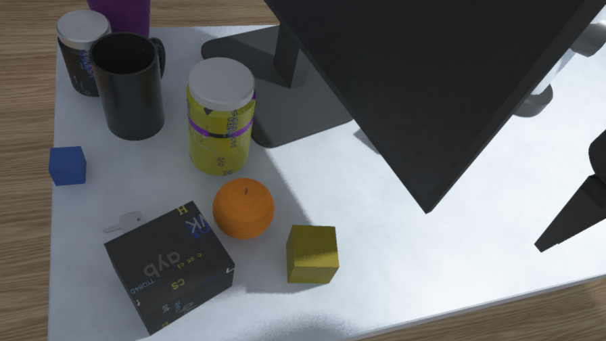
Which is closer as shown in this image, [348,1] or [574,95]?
[348,1]

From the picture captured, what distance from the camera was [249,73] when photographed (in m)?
0.487

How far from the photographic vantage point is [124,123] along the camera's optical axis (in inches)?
21.50

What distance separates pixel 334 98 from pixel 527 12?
38.2 centimetres

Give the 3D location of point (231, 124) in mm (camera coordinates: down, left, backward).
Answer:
(-49, 77, -485)

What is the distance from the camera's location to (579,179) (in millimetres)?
680

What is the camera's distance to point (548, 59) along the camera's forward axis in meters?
0.300

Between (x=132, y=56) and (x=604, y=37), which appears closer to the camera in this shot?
(x=132, y=56)

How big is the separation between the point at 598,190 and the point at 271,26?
1.799 ft

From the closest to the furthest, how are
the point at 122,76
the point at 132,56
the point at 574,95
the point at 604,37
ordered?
the point at 122,76
the point at 132,56
the point at 604,37
the point at 574,95

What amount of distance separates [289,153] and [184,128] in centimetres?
14.3

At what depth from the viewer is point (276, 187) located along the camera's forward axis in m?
0.573

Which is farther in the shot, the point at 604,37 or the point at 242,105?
the point at 604,37

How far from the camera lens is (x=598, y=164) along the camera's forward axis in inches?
13.08

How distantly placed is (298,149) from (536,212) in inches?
13.57

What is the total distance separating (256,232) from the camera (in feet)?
1.615

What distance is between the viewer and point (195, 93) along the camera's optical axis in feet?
1.509

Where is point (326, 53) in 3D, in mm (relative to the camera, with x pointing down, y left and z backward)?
(-139, -28, -530)

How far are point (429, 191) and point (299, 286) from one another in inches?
7.08

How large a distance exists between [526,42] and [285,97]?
387 mm

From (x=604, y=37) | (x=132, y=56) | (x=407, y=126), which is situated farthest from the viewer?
(x=604, y=37)

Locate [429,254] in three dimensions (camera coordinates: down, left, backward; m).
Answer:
(0.104, -0.158, -0.559)

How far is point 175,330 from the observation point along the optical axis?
0.455 meters
